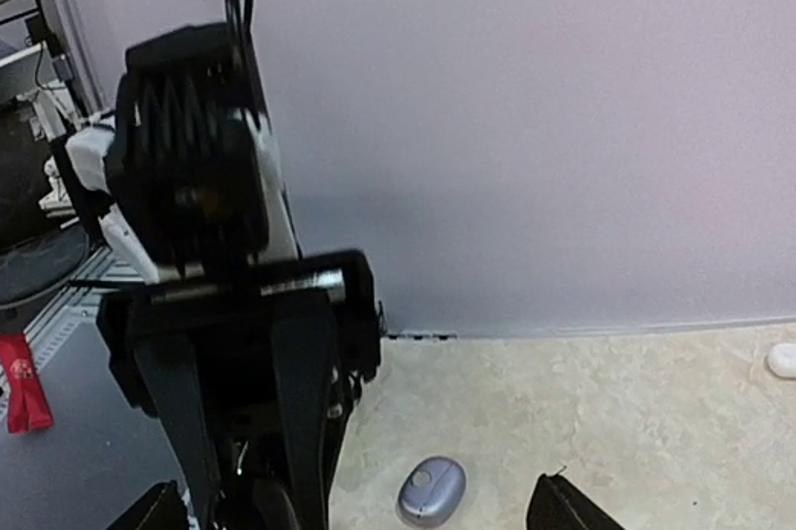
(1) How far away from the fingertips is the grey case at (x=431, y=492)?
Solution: About 324 millimetres.
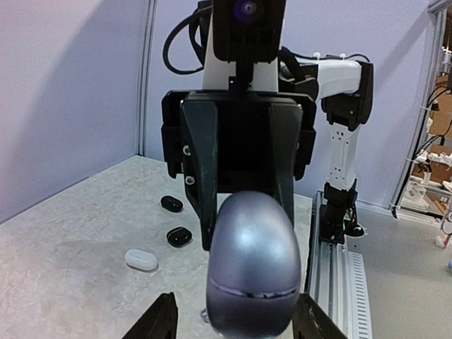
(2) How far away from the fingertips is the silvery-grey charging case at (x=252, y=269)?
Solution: About 42 millimetres.
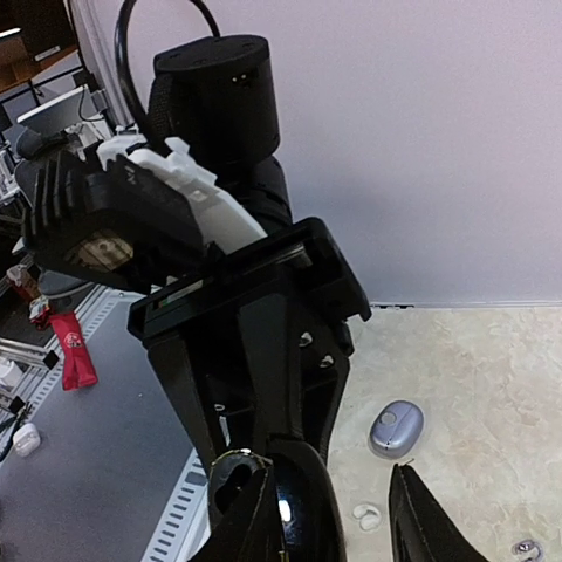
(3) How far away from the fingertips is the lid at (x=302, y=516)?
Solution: About 14 millimetres.
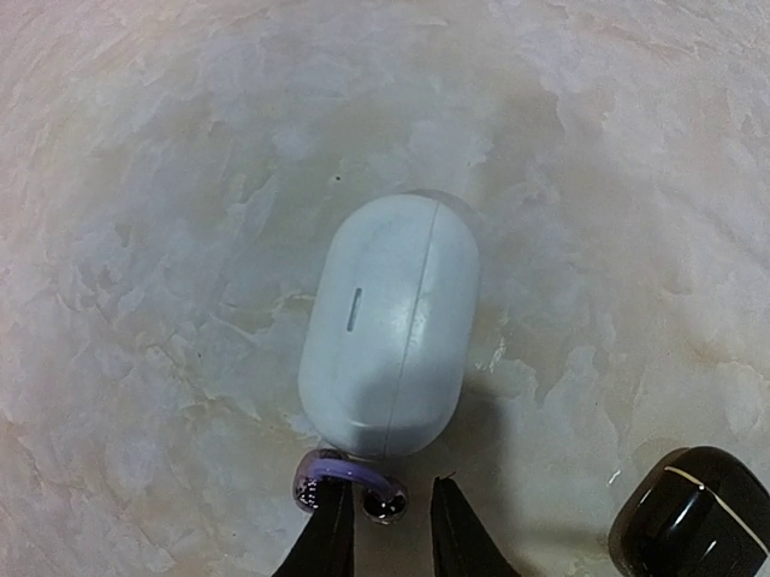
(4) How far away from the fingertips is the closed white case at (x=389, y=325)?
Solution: About 44 millimetres.
